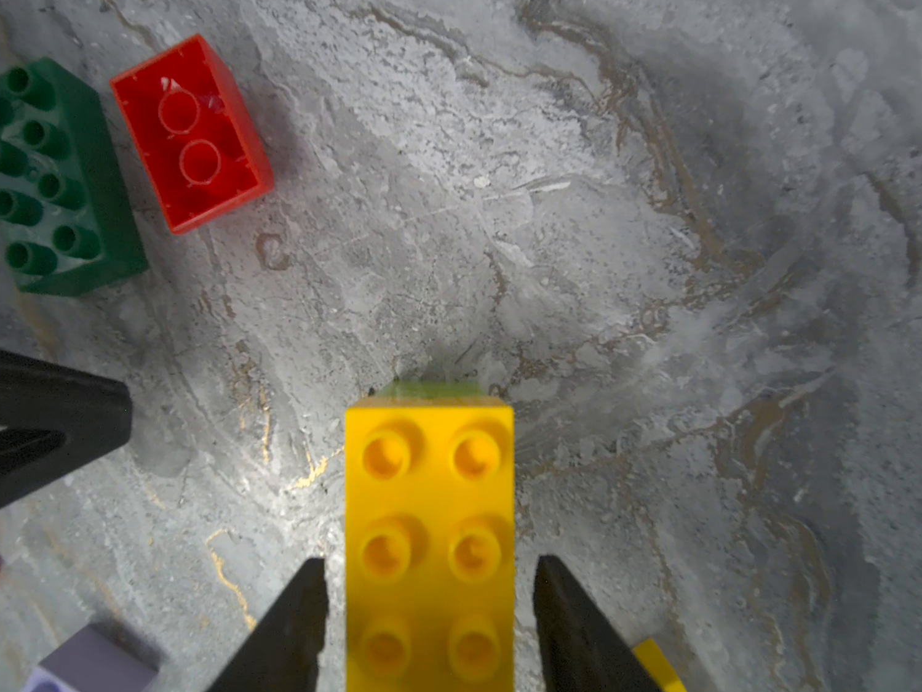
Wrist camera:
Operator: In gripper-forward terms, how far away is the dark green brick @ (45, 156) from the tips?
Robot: 0.078 m
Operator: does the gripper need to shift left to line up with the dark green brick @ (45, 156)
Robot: yes
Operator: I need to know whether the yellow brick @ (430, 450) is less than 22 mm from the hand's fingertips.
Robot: no
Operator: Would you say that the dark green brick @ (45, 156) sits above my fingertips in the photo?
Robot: yes
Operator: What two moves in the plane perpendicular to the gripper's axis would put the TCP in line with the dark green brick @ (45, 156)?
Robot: left by 0.125 m, then up by 0.080 m
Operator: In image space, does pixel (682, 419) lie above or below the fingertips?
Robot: above
